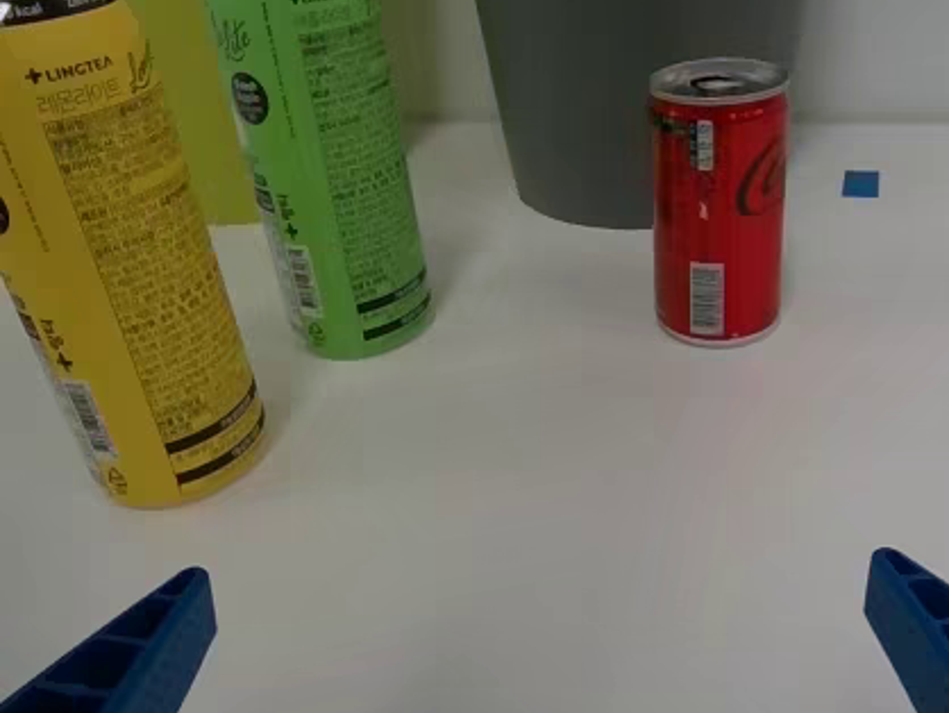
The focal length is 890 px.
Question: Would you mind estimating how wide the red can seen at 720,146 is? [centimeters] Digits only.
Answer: 4.8

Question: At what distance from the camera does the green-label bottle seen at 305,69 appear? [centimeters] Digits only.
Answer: 32.1

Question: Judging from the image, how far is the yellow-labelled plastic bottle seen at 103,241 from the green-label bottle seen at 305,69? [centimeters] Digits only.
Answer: 10.0

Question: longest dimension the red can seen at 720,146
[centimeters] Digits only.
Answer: 11.3

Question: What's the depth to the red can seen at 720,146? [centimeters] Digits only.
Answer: 32.0

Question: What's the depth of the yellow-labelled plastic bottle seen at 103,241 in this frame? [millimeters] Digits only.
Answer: 261

